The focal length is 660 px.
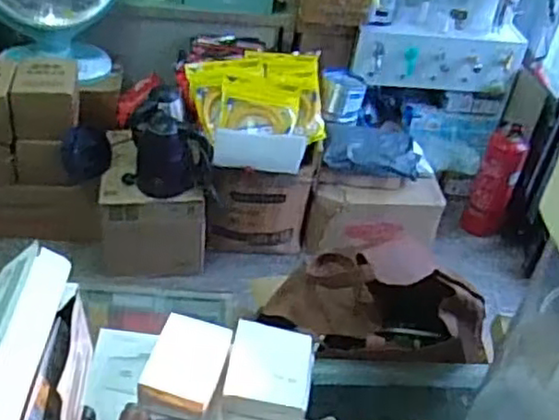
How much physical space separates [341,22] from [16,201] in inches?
49.90

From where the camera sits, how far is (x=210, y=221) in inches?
82.11

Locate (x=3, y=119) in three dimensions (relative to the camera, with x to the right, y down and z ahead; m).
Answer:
(-0.801, -0.262, 1.867)

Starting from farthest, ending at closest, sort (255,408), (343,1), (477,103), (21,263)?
(477,103) > (343,1) > (255,408) > (21,263)

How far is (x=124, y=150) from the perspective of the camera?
1995 mm

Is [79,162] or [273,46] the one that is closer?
[79,162]

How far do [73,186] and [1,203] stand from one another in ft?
0.777

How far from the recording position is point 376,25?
2.352 metres

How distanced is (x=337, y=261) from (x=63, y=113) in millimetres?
1123

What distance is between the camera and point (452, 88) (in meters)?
2.510

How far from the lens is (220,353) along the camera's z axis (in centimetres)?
65.7

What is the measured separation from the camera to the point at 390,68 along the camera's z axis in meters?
2.442

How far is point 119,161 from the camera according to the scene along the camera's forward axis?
78.55 inches

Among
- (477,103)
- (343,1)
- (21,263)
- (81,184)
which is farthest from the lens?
(477,103)

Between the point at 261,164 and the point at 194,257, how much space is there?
356 mm

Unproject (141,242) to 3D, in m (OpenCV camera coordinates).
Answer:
(-0.416, 0.098, 1.968)

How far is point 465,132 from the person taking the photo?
2594 mm

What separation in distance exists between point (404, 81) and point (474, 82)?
10.07 inches

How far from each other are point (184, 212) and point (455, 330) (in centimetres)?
122.6

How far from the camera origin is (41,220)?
2.113 m

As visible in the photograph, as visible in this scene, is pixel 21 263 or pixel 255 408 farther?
pixel 255 408

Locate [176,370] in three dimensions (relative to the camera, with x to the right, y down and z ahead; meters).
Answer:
(-0.098, 0.153, 0.624)

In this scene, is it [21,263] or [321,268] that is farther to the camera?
[321,268]
